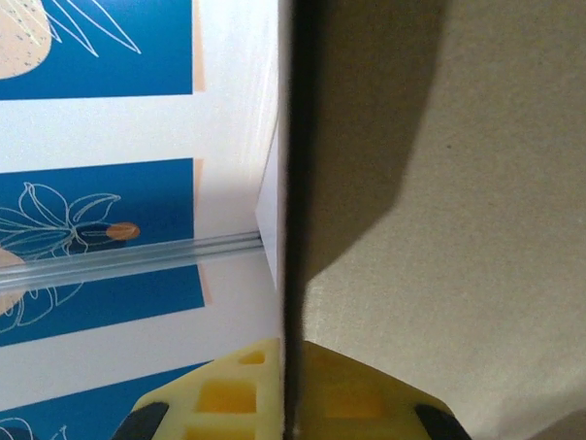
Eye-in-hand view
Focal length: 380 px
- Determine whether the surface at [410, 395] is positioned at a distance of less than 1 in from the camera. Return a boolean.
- False
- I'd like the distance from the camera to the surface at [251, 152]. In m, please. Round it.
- It's about 0.64 m away.
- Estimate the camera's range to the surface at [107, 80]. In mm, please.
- Roughly 456 mm from the viewpoint.
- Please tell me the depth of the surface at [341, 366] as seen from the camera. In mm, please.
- It's roughly 77 mm from the lens.
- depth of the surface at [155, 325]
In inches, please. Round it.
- 29 in.
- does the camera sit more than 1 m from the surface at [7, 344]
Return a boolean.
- False
